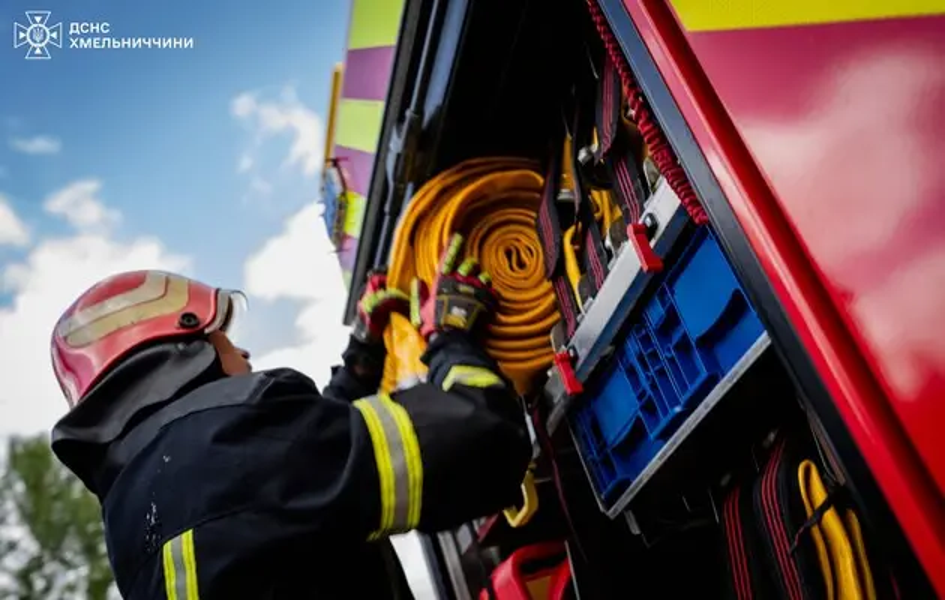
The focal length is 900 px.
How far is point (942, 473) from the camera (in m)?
0.687
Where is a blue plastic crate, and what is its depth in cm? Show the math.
Pixel: (663, 363)
Opposite edges: (594, 483), (726, 261)
Apparent size = √((726 − 594)² + (483 − 261)²) = 258 px
Physical size ≈ 32.7 cm
Depth = focal length × physical size ÷ apparent size = 900 × 32.7 ÷ 258 = 114.1 cm
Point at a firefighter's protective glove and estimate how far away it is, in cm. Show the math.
Pixel: (453, 296)
Opposite edges: (423, 338), (477, 263)
Apparent size = √((477 − 423)² + (338 − 263)²) = 92 px
Physical size ≈ 14.8 cm
Depth = focal length × physical size ÷ apparent size = 900 × 14.8 ÷ 92 = 144.8 cm
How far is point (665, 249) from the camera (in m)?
1.080
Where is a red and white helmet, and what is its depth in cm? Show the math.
Pixel: (132, 323)
Opposite edges: (53, 354), (237, 291)
Apparent size = √((237 − 53)² + (354 − 291)²) = 194 px
Physical size ≈ 30.3 cm
Depth = focal length × physical size ÷ apparent size = 900 × 30.3 ÷ 194 = 140.6 cm
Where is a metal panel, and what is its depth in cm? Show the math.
Pixel: (614, 302)
Opposite edges: (548, 428), (674, 194)
Apparent size = √((674 − 548)² + (428 − 194)²) = 266 px
Physical size ≈ 35.4 cm
Depth = focal length × physical size ÷ apparent size = 900 × 35.4 ÷ 266 = 119.8 cm
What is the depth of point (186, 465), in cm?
113.0
